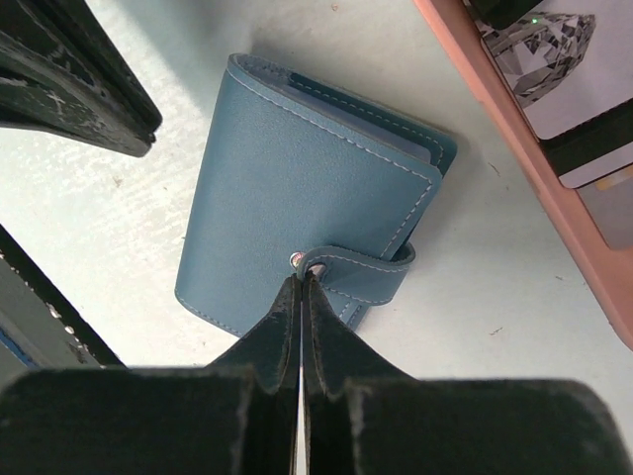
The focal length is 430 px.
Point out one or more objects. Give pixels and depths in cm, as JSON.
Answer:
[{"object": "stitched blue card holder", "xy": [300, 199], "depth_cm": 13.8}]

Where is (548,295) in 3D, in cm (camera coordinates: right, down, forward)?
(8.5, 2.1, 15.9)

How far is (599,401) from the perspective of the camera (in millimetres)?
33

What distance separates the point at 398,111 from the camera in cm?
13.6

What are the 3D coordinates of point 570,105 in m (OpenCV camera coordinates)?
(0.068, -0.035, 0.115)

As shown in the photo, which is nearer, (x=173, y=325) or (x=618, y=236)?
(x=618, y=236)

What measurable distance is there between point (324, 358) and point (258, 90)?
0.261ft

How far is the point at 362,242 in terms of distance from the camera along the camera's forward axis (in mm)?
142

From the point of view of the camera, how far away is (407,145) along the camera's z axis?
132 mm

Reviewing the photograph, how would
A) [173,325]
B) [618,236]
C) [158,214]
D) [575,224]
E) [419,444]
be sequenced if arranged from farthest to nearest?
1. [173,325]
2. [158,214]
3. [618,236]
4. [575,224]
5. [419,444]

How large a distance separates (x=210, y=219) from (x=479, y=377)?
13.6 cm

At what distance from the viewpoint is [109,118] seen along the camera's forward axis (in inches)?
4.45

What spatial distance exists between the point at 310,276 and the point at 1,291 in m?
0.210

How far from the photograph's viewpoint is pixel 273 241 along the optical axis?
149 millimetres

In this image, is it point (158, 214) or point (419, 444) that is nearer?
point (419, 444)

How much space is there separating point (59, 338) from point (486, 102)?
0.888 feet

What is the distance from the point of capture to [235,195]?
0.143 metres

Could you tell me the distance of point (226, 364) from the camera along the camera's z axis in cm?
7.7
